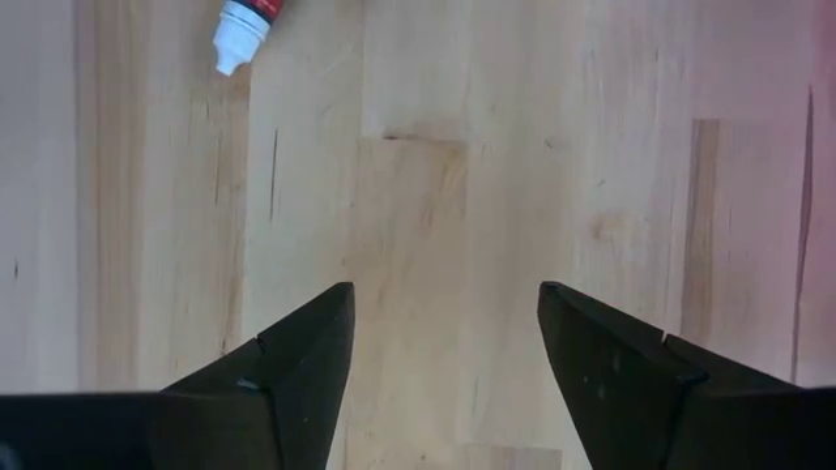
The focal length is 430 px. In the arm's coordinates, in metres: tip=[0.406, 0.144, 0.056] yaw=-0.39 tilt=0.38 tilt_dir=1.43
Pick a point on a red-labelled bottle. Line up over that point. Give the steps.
Red-labelled bottle: at (242, 45)
Going straight down, the gripper lands at: (459, 284)
Error right in the image ≈ -0.082 m
Error up in the image ≈ 0.091 m
Image right, in the arm's axes = (cos(yaw), sin(yaw)) = (cos(-0.39), sin(-0.39)) = (0.925, -0.380)
Image up, in the arm's axes = (-sin(yaw), cos(yaw)) = (0.380, 0.925)
Move = error right × image right + error up × image up = -0.082 × (0.925, -0.380) + 0.091 × (0.380, 0.925) = (-0.041, 0.115) m
Target = tip + move = (0.406, 0.144) + (-0.041, 0.115) = (0.365, 0.259) m
Length of the move = √((-0.041)² + 0.115²) = 0.122 m
Lined up before moving (within 0.02 m)? 0.122 ≥ 0.02, so no
